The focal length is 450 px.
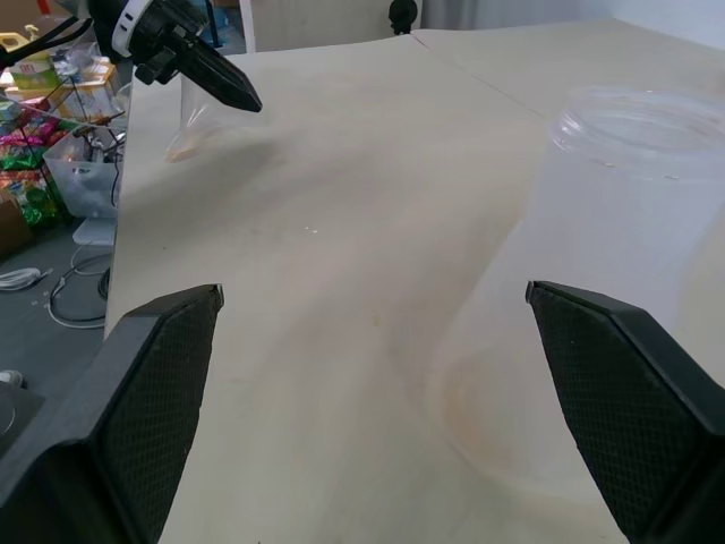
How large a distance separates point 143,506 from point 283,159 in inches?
14.07

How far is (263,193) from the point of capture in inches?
13.89

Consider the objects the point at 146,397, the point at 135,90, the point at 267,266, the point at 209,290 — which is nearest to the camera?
the point at 146,397

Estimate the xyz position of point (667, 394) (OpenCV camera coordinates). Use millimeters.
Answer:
(43, 17, 61)

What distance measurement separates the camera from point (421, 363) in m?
0.223

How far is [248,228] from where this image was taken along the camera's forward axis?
1.039 feet

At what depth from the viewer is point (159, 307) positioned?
79 millimetres

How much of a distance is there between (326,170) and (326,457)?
9.96 inches

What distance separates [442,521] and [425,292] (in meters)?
0.125

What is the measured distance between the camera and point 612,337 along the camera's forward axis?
0.072 m

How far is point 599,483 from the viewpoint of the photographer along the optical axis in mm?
75

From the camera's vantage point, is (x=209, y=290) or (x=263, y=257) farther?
(x=263, y=257)

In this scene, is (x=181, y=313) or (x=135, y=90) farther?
(x=135, y=90)

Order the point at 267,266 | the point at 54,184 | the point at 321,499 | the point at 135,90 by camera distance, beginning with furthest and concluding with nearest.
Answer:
the point at 54,184 > the point at 135,90 > the point at 267,266 > the point at 321,499

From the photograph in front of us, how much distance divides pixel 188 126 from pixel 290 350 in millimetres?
304

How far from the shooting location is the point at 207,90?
1.249 ft

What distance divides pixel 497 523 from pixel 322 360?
10.4cm

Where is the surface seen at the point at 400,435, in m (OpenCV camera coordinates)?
(0.019, 0.070, 0.194)

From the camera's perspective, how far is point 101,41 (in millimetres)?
343

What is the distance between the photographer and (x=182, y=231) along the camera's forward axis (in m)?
0.315

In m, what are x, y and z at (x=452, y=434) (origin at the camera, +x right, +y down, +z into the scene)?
(0.042, 0.070, 0.193)

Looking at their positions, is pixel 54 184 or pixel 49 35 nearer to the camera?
pixel 49 35

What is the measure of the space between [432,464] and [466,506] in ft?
0.066
